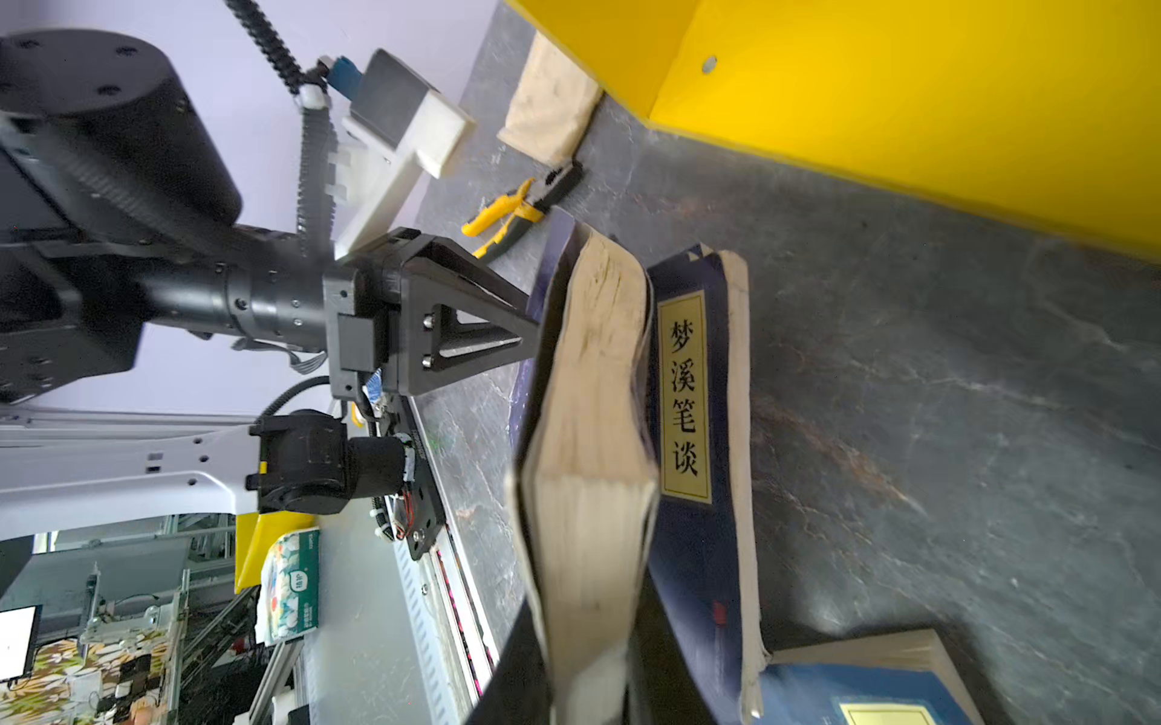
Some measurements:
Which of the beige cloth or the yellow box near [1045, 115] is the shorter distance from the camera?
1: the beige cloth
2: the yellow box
2
